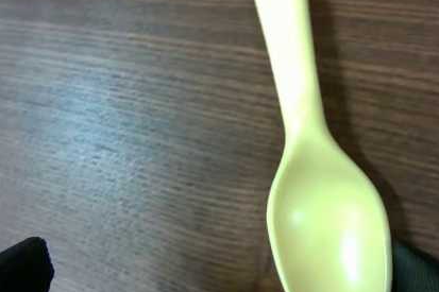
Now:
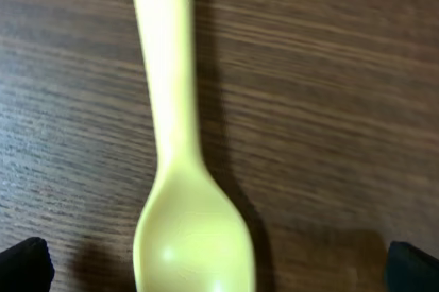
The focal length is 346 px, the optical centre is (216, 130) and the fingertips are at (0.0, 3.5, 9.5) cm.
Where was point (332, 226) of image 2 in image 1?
out of view
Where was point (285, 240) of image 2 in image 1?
[410, 212]
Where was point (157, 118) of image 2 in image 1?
[280, 89]
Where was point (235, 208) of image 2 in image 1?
[364, 174]
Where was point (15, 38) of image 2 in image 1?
[145, 34]
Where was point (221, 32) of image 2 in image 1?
[335, 11]
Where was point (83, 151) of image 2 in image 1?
[207, 129]
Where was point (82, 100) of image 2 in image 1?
[204, 83]
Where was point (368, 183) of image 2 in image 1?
out of view
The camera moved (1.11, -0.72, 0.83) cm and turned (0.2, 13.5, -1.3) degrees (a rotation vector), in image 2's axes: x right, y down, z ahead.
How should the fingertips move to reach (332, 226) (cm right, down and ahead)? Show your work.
Same point in image 1: out of view, so can't triangulate
Estimated depth ≈ 10.2 cm
Right of the camera = (x − centre x) × depth / focal length = (332 − 216) × 10.2 / 346 = 3.4 cm
Down from the camera = (y − centre y) × depth / focal length = (226 − 130) × 10.2 / 346 = 2.8 cm
From the fingertips = (right, down, depth) − fingertips = (3.4, 2.8, 10.2) − (0.0, 3.5, 9.5) = (3.4, -0.7, 0.7) cm
Would the fingertips close on that exact spot? maybe
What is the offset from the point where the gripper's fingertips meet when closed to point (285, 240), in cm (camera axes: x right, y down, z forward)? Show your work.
Same point in image 1: (410, 212)
Lens distortion: small
Without the rotation = (410, 212) rotated by (-0.2, -13.5, 1.3) degrees = (312, 209)
Shift in y = 209 − 240 = -31 px
Pixels from centre = 209 − 130 = 79 px
Depth = (focal length × move down − pixels from centre × move ahead) / shift = (346 × (-0.72) − 79 × 0.83) / (-31) = (-249.12 − 65.57) / (-31) = -314.69 / (-31) = 10.2 cm
Right of the camera = (x − centre x) × depth / focal length = (285 − 216) × 10.2 / 346 = 2.0 cm
Down from the camera = (y − centre y) × depth / focal length = (240 − 130) × 10.2 / 346 = 3.2 cm
From the fingertips = (right, down, depth) − fingertips = (2.0, 3.2, 10.2) − (0.0, 3.5, 9.5) = (2.0, -0.3, 0.7) cm
Would the fingertips close on that exact spot? maybe
